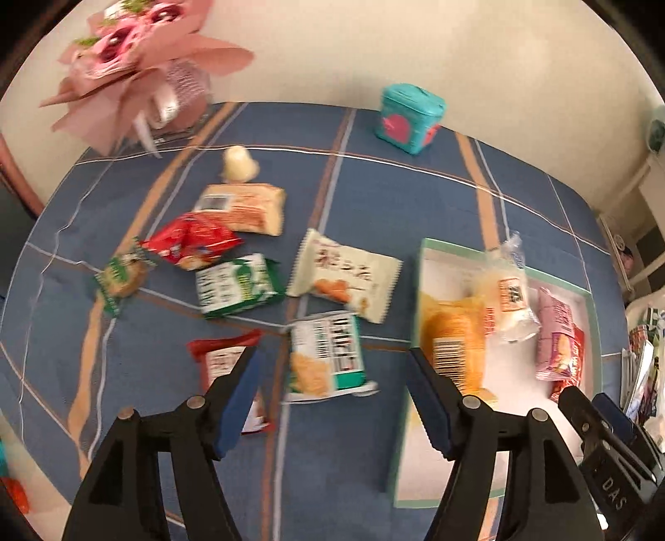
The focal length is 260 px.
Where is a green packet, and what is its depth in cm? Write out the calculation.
Location: (236, 285)
Edge pixels: (232, 259), (245, 310)
Size in pixels = sqrt((245 - 232)^2 + (310 - 259)^2) = 53 px
Actual size ≈ 4.4 cm
Distance = focal length * actual size / size in pixels = 260 * 4.4 / 53 = 21.6 cm
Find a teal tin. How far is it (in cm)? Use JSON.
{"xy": [410, 119], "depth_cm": 27.4}
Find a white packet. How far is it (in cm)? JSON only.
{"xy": [345, 275], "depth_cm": 21.6}
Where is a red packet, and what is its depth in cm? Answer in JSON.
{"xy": [193, 241], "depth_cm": 18.3}
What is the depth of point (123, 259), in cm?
20.6
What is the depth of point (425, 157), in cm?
32.2
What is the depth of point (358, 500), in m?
0.153
